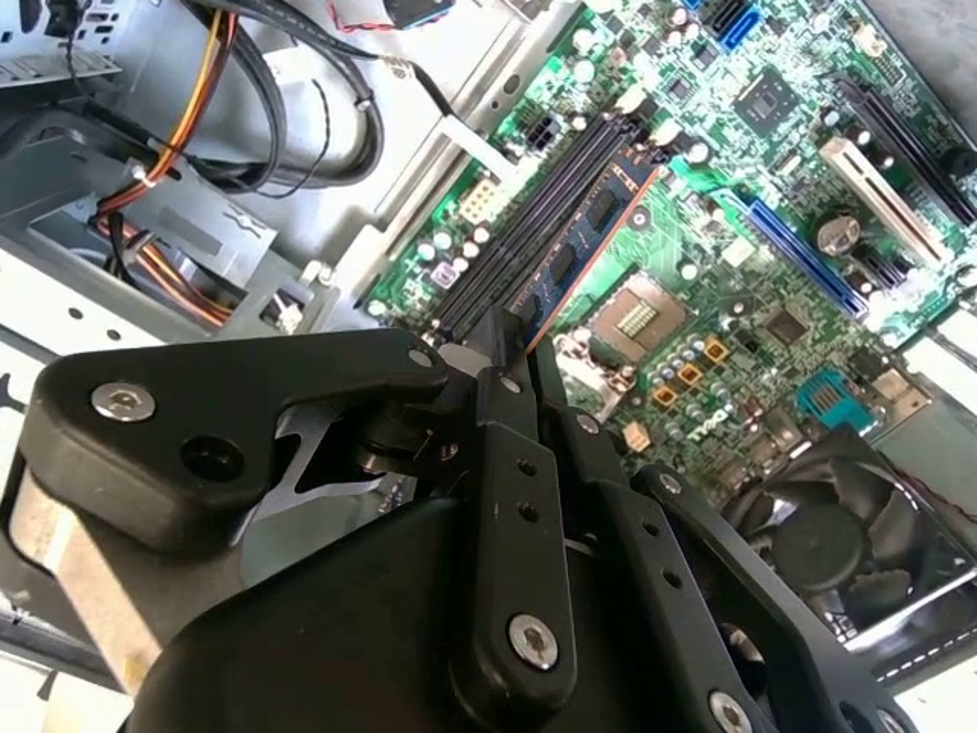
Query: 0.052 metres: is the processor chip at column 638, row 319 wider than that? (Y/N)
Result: N
